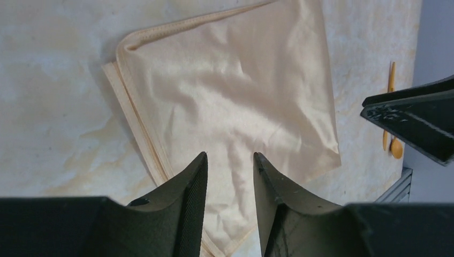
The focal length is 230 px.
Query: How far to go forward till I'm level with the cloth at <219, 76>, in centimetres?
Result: Approx. 10.4 cm.
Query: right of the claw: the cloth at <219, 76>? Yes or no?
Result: no
